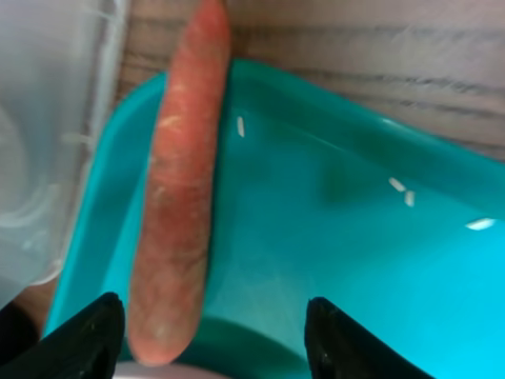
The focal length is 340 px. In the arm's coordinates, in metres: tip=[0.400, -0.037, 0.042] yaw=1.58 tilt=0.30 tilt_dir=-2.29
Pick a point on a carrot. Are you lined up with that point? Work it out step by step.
Carrot: at (170, 256)
Spot straight below the gripper: (239, 244)
Offset right in the picture ≈ -0.020 m
Offset up in the picture ≈ 0.006 m, ignoring height (the point only appears below the landing spot because of the viewpoint)
Picture right, in the arm's axes = (cos(yaw), sin(yaw)) = (cos(1.58), sin(1.58)) = (-0.009, 1.000)
Picture up, in the arm's axes = (-sin(yaw), cos(yaw)) = (-1.000, -0.009)
Move = offset right × picture right + offset up × picture up = -0.020 × (-0.009, 1.000) + 0.006 × (-1.000, -0.009) = (-0.006, -0.020) m
Target = tip + move = (0.400, -0.037) + (-0.006, -0.020) = (0.394, -0.057) m
Distance to move = √((-0.006)² + (-0.020)²) = 0.021 m
Lined up (within 0.02 m)? 0.021 ≥ 0.02, so no
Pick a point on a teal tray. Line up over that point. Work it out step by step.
Teal tray: at (442, 284)
Spot straight below the gripper: (239, 244)
Offset right in the picture ≈ 0.076 m
Offset up in the picture ≈ -0.007 m
Picture right, in the arm's axes = (cos(yaw), sin(yaw)) = (cos(1.58), sin(1.58)) = (-0.009, 1.000)
Picture up, in the arm's axes = (-sin(yaw), cos(yaw)) = (-1.000, -0.009)
Move = offset right × picture right + offset up × picture up = 0.076 × (-0.009, 1.000) + (-0.007) × (-1.000, -0.009) = (0.006, 0.076) m
Target = tip + move = (0.400, -0.037) + (0.006, 0.076) = (0.406, 0.039) m
Distance to move = √(0.006² + 0.076²) = 0.076 m
Lined up already (within 0.02 m)? 0.076 ≥ 0.02, so no
